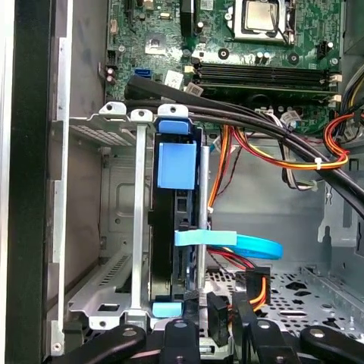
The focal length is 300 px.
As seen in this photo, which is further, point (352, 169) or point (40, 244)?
point (352, 169)

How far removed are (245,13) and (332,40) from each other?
9.9cm

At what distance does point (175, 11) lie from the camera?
314mm

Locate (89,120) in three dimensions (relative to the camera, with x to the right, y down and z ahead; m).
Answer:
(-0.052, -0.035, 0.174)

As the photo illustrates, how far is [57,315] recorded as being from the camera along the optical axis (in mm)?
165

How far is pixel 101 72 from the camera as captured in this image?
0.984 feet

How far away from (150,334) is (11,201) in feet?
0.33

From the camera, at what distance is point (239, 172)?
330 mm

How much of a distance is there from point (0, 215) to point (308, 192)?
1.111 feet

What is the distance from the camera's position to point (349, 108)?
0.30m

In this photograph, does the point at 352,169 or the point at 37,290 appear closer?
the point at 37,290

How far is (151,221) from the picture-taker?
0.579 ft

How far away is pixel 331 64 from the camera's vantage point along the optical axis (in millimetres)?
311

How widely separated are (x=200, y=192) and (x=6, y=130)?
256mm

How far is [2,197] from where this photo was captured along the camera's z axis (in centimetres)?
33.1

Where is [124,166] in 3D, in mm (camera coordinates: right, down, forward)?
(-61, -17, 327)
